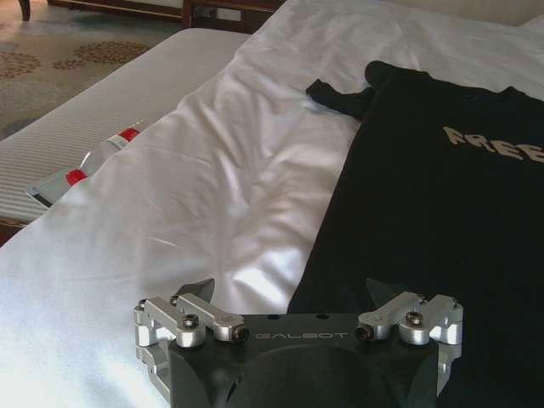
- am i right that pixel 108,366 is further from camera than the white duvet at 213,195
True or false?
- False.
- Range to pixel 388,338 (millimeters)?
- I'd estimate 129 mm.
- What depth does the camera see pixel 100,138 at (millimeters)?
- Approximately 738 mm.
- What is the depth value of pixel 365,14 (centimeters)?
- Estimated at 117 cm.
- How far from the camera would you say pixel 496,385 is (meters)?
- I'd say 0.23 m.
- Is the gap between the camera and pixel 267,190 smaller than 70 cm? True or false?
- True.
